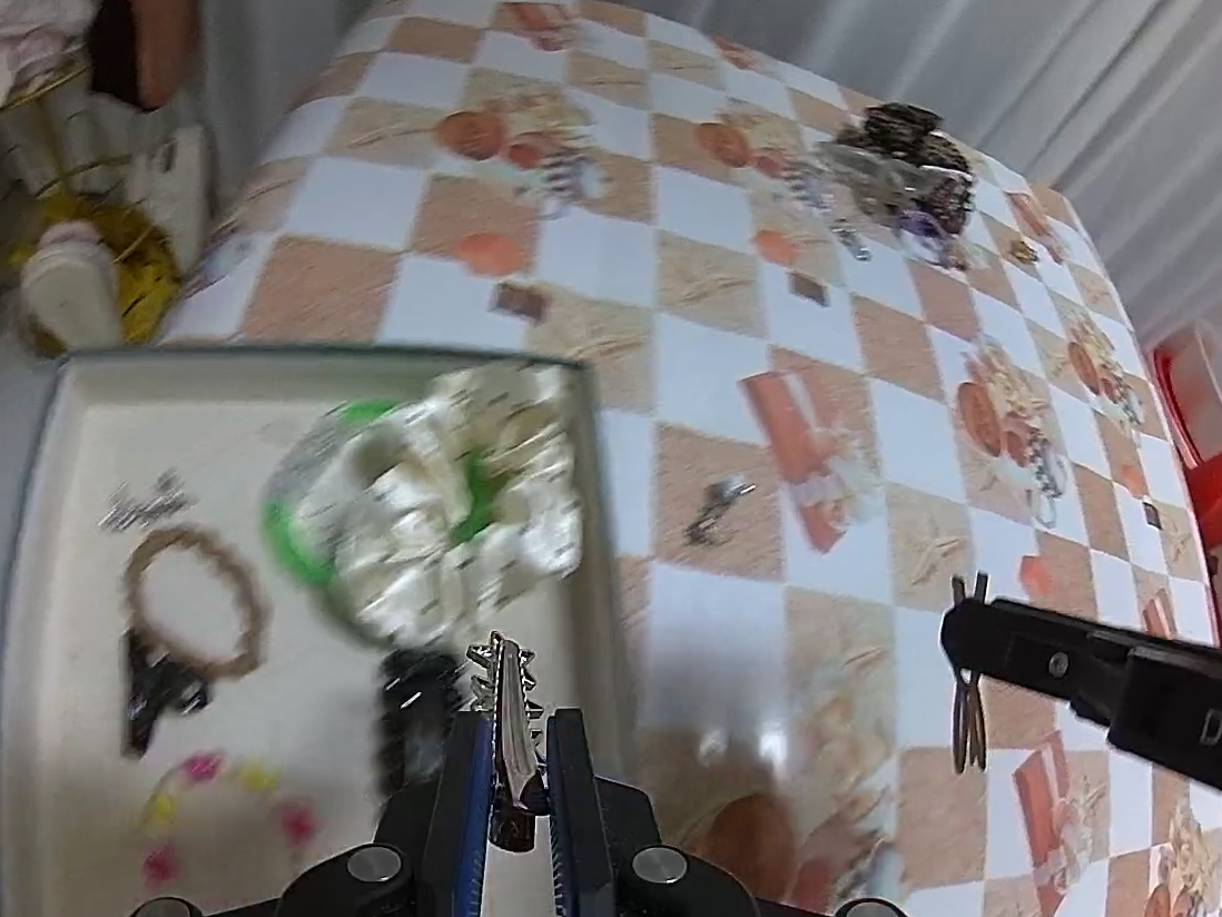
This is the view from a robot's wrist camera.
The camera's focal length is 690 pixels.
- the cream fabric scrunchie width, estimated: 8 cm
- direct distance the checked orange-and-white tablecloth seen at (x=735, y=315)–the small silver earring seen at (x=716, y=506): 12 cm
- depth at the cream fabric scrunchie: 23 cm
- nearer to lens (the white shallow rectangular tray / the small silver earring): The white shallow rectangular tray
